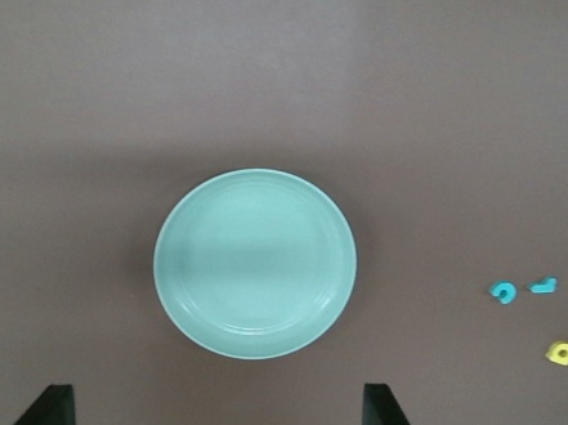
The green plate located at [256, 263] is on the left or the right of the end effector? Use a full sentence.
To line up with the green plate located at [256, 263], the gripper must shift right.
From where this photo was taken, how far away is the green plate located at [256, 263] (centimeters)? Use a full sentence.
Judging by eye, the green plate located at [256, 263] is 51.3 centimetres from the camera.
